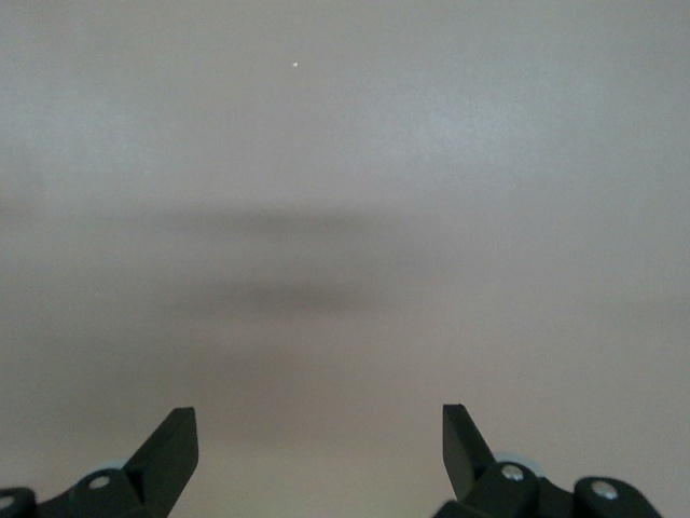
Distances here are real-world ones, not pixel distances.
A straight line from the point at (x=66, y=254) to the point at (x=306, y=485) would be 46.0 centimetres long.
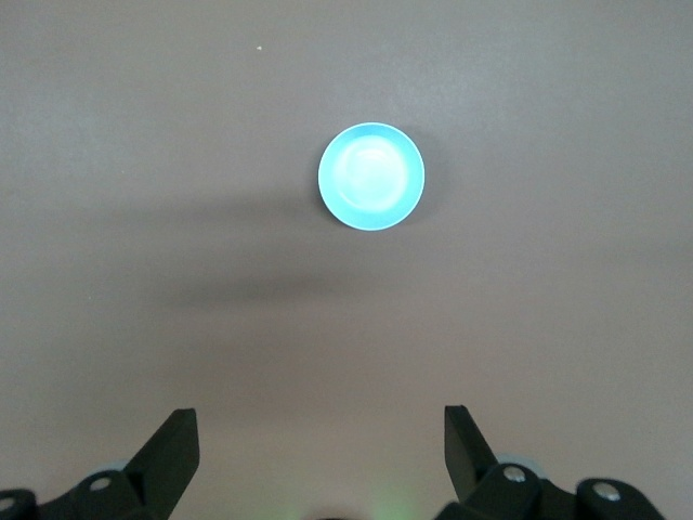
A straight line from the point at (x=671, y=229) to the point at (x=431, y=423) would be 40.2 centimetres long.
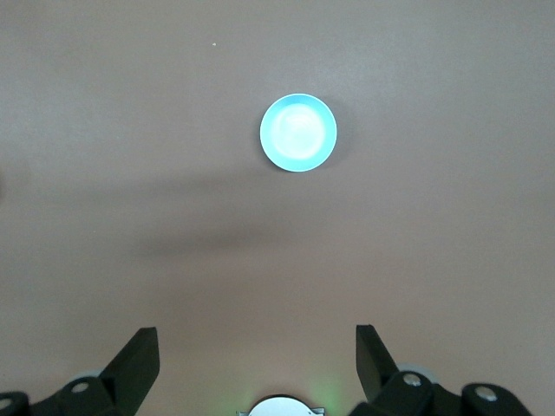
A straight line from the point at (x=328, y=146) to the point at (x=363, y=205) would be 12.6 centimetres long.
